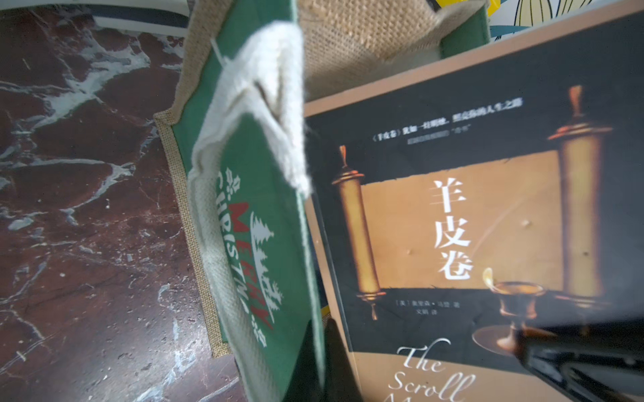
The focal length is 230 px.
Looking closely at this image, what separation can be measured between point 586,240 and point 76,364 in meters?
0.355

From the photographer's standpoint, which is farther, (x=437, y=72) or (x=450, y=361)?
(x=450, y=361)

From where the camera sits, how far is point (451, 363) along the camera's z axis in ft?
0.409

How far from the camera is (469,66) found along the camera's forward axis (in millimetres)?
93

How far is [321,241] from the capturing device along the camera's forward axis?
5.08 inches

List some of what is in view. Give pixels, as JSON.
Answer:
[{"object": "white handle", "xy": [254, 87]}]

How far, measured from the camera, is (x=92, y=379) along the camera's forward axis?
0.198m

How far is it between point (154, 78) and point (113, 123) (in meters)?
0.060

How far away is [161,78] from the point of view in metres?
0.240

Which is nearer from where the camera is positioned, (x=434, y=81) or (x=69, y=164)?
(x=434, y=81)

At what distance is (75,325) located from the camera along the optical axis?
194 mm

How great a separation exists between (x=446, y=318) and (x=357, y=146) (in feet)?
0.320

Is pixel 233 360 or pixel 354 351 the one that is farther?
pixel 233 360

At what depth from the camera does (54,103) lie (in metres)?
0.194

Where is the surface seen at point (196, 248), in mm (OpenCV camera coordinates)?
(-139, 50, 250)

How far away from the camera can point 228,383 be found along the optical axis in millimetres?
261

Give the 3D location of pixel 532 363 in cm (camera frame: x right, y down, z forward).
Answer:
(9.7, 7.0, 10.3)

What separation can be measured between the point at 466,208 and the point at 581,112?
5.1cm
